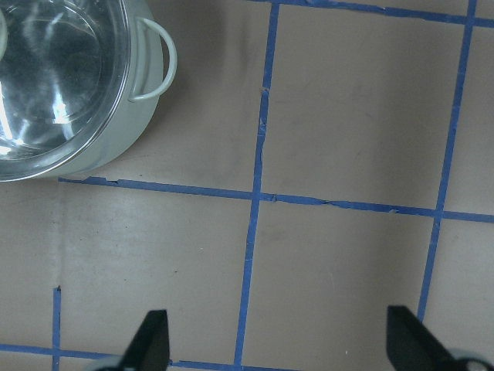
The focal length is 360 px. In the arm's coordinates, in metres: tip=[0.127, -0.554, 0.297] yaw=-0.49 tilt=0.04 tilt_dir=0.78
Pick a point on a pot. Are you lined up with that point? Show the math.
Pot: pixel (82, 84)
Spot straight below the gripper: (255, 214)
Error right in the image ≈ -0.186 m
Error up in the image ≈ 0.155 m
Image right, in the arm's axes = (cos(yaw), sin(yaw)) = (cos(-0.49), sin(-0.49)) = (0.882, -0.471)
Image up, in the arm's axes = (-sin(yaw), cos(yaw)) = (0.471, 0.882)
Move = error right × image right + error up × image up = -0.186 × (0.882, -0.471) + 0.155 × (0.471, 0.882) = (-0.091, 0.224) m
Target = tip + move = (0.127, -0.554) + (-0.091, 0.224) = (0.036, -0.330) m
Length of the move = √((-0.091)² + 0.224²) = 0.242 m
Lined up (within 0.02 m)? 0.242 ≥ 0.02, so no
